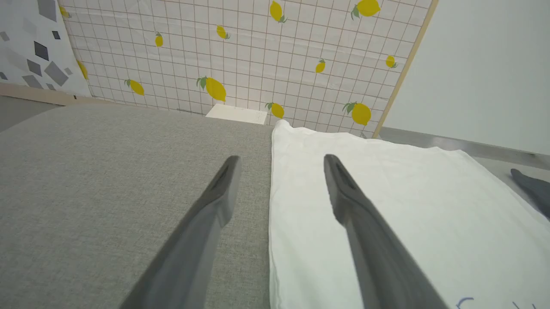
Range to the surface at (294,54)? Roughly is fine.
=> ~692 millimetres
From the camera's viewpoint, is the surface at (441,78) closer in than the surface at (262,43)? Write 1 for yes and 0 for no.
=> 0
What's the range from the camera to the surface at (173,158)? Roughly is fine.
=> ~255 millimetres
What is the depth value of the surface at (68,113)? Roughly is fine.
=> ~327 millimetres
